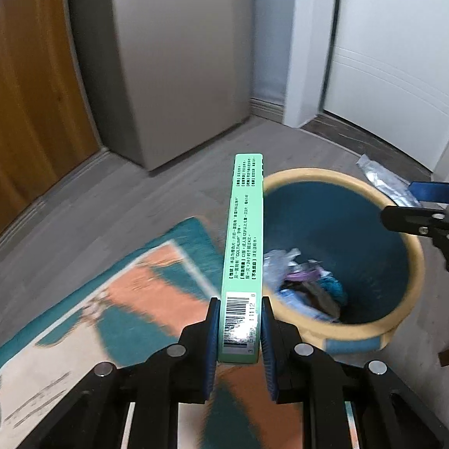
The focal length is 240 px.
### What's the green medicine box's width?
1.9 centimetres

### How far from the camera would you say the bin is?
27.0 centimetres

### Which sits further from the lens, the green medicine box or the grey cabinet?
the grey cabinet

